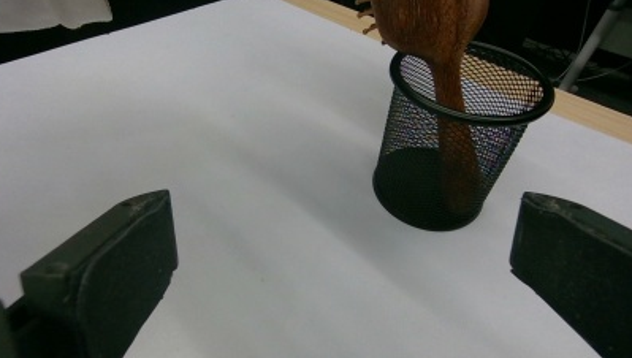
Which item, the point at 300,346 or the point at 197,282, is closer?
the point at 300,346

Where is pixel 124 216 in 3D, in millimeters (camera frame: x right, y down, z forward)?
(-39, 8, 69)

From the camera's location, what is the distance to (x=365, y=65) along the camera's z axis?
39.6 centimetres

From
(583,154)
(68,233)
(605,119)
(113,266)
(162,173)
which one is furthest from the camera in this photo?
(605,119)

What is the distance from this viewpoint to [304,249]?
0.750ft

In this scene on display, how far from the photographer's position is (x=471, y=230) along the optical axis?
0.793 ft

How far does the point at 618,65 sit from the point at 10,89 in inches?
84.57

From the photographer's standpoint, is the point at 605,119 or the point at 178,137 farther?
the point at 605,119

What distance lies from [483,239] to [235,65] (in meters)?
0.31

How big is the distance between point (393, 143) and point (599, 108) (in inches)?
12.28

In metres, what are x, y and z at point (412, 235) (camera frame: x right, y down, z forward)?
(0.066, 0.039, 0.238)

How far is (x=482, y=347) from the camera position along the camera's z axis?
188 millimetres

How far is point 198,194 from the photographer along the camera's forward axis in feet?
0.85

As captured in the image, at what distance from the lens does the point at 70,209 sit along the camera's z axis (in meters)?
0.24

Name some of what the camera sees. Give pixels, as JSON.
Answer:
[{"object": "mesh cup", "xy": [460, 140]}]

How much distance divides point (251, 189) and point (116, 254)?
204mm

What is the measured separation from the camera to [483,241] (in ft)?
0.77

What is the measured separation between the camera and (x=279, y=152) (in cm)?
29.2
